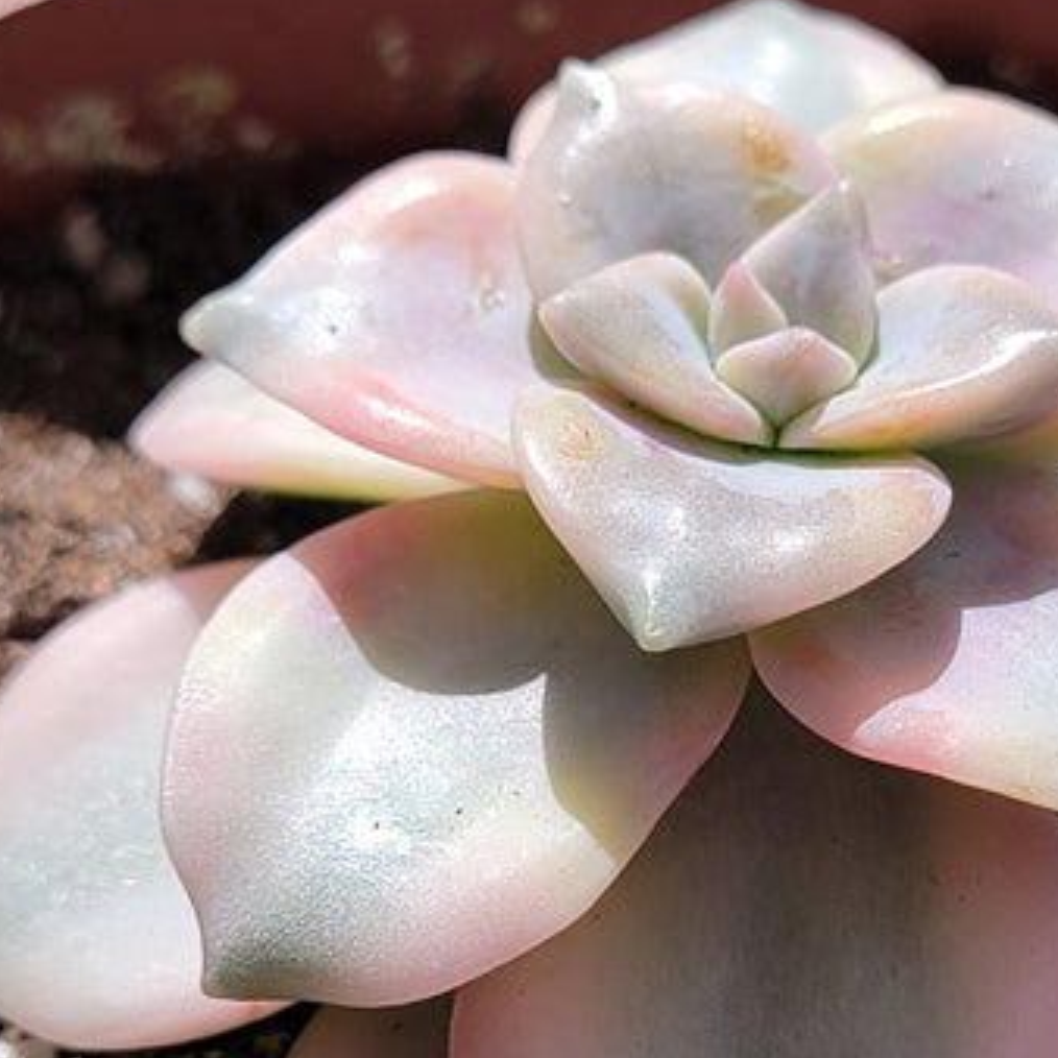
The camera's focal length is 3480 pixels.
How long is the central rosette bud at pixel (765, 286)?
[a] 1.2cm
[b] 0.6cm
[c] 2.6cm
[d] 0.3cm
[c]

